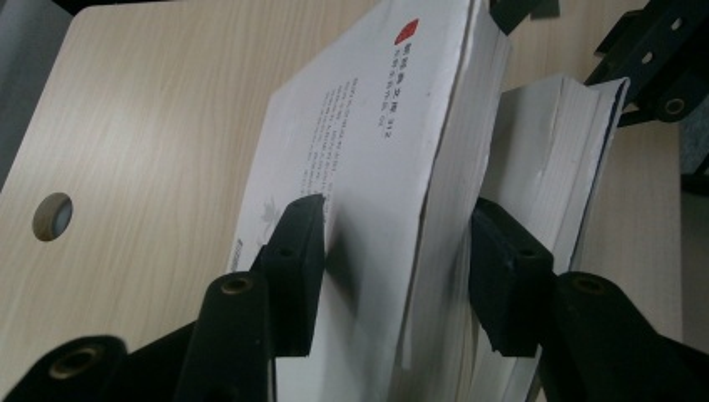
depth of the surface at (168, 138)
Measure in centimeters. Number only. 34.4
depth of the surface at (626, 81)
Measure in centimeters. Number only. 11.8
depth of the surface at (171, 32)
Measure in centimeters. Number only. 38.1
depth of the surface at (652, 39)
Measure in centimeters. Number only. 11.4
depth of the surface at (617, 297)
Measure in centimeters. Number only. 6.5
